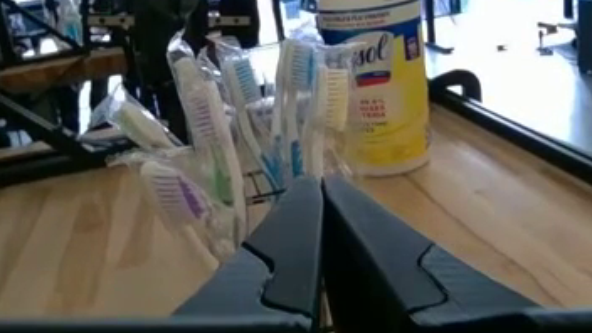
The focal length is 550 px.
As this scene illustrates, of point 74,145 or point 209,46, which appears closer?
point 209,46

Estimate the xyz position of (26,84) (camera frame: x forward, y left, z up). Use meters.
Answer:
(1.604, 0.816, 0.245)

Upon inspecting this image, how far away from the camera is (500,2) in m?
4.73

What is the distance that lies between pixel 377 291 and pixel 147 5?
1.707 ft

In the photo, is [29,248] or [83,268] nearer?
[83,268]

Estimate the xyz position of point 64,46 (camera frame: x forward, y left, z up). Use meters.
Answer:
(1.825, 0.798, 0.414)

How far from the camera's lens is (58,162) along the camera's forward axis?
28.23 inches

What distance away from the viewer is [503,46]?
13.013ft

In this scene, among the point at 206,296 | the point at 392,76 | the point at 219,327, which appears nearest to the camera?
the point at 219,327

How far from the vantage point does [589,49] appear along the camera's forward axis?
322.8cm

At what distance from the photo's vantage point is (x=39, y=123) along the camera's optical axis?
69.5 cm

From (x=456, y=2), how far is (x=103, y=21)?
15.109ft

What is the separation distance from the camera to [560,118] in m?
2.78

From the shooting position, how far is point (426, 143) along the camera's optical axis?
1.947 ft

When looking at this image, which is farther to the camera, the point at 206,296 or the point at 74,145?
the point at 74,145

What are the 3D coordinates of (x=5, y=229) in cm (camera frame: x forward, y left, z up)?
(58.7, 31.4, -6.8)

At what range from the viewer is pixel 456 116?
28.50 inches

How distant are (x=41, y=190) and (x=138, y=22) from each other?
281 millimetres

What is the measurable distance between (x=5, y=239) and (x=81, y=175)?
0.16 m

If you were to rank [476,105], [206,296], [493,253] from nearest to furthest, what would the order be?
[206,296]
[493,253]
[476,105]

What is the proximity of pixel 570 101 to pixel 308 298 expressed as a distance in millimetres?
3274

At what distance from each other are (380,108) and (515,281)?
0.709 ft

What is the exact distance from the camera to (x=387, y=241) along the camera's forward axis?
7.8 centimetres
